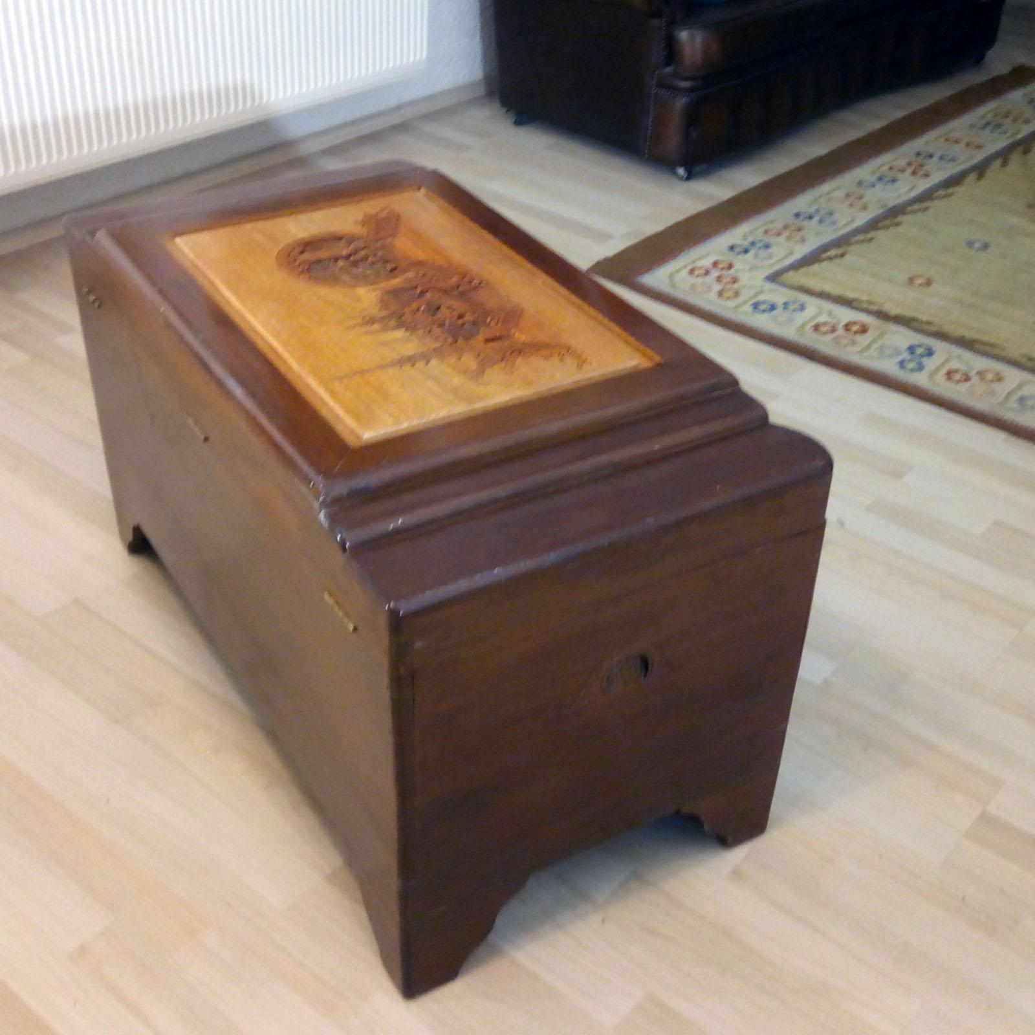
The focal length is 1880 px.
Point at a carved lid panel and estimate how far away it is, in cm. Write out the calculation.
Position in the image: (401, 310)
Opposite edges: (173, 253), (649, 365)
Apparent size = sqrt((649 - 173)^2 + (365 - 253)^2) = 489 px
True size ≈ 56.8 cm
Distance from the camera = focal length * true size / apparent size = 1880 * 56.8 / 489 = 218.4 cm
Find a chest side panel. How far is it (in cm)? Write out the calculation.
Position in the image: (248, 569)
Opposite edges: (83, 243), (393, 936)
Apparent size = sqrt((393 - 83)^2 + (936 - 243)^2) = 759 px
True size ≈ 87.3 cm
Distance from the camera = focal length * true size / apparent size = 1880 * 87.3 / 759 = 216.2 cm
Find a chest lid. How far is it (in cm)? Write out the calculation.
Position in the image: (412, 339)
Opposite edges: (91, 231), (759, 422)
Apparent size = sqrt((759 - 91)^2 + (422 - 231)^2) = 695 px
True size ≈ 79.0 cm
Distance from the camera = focal length * true size / apparent size = 1880 * 79.0 / 695 = 213.7 cm
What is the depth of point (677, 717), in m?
2.087
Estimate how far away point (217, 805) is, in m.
2.311
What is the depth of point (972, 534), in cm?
285.8
